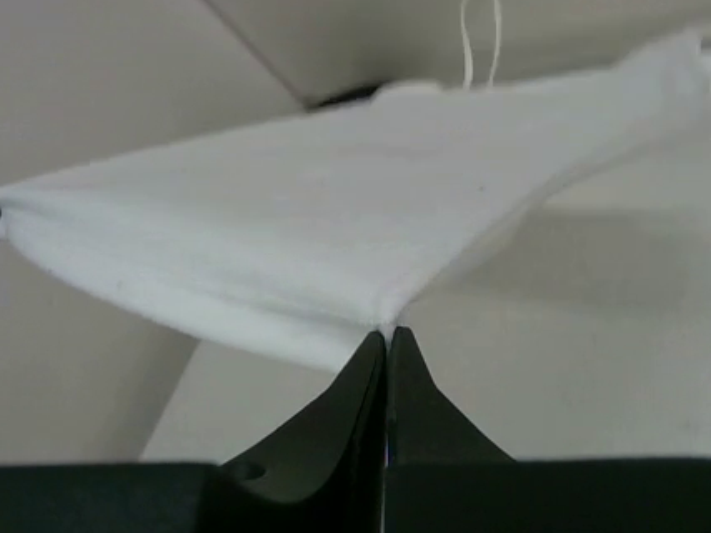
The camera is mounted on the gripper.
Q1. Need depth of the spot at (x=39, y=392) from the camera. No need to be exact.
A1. about 809 mm

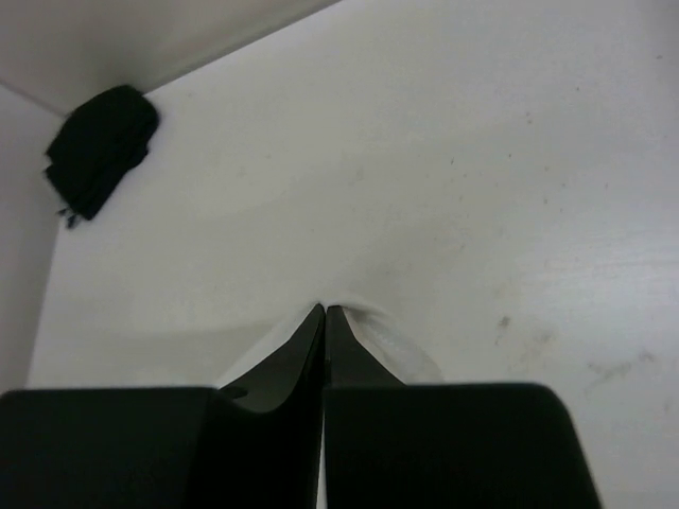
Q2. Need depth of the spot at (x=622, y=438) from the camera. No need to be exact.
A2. about 286 mm

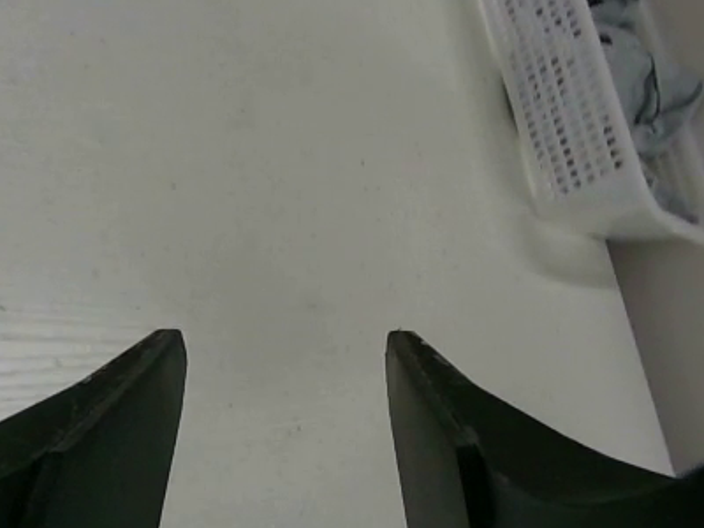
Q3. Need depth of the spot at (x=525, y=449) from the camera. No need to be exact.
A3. about 84 mm

